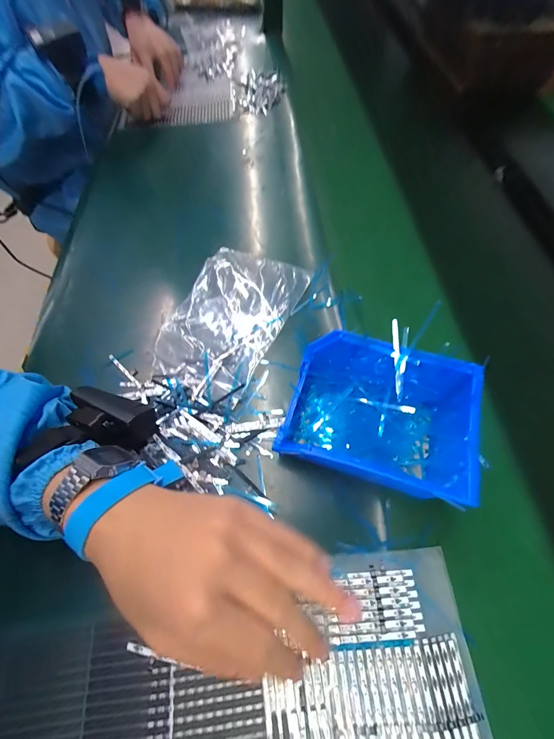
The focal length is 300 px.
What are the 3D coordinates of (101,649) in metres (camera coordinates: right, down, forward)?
(-0.129, 0.206, 0.220)

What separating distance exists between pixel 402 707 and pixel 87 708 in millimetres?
214

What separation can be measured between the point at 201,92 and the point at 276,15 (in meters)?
0.330

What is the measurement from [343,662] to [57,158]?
85.2 cm

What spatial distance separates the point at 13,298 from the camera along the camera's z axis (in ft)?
4.713

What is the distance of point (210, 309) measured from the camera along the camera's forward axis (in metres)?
0.346

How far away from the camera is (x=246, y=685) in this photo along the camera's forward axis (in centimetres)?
20.4

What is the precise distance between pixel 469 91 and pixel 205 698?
3.372 ft

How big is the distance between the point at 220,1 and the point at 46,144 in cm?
83.2

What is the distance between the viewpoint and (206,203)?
841 millimetres

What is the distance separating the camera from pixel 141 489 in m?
0.207

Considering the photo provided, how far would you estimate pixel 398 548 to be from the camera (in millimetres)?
238

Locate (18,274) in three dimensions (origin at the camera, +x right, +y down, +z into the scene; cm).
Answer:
(-122.2, -45.0, 142.0)

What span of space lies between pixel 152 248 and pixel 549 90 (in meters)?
1.038

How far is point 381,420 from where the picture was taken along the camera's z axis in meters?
0.266

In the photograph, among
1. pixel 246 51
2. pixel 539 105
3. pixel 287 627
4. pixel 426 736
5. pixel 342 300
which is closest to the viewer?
pixel 287 627

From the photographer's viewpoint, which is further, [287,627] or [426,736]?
[426,736]

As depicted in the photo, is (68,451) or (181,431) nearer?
(68,451)

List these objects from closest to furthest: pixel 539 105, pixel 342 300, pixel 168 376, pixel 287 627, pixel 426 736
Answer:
pixel 287 627 < pixel 426 736 < pixel 168 376 < pixel 342 300 < pixel 539 105

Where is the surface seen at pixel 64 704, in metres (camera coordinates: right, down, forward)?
(-0.148, 0.233, 0.209)

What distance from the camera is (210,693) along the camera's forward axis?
0.203 metres

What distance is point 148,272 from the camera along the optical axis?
39.78 inches

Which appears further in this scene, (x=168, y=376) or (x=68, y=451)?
(x=168, y=376)
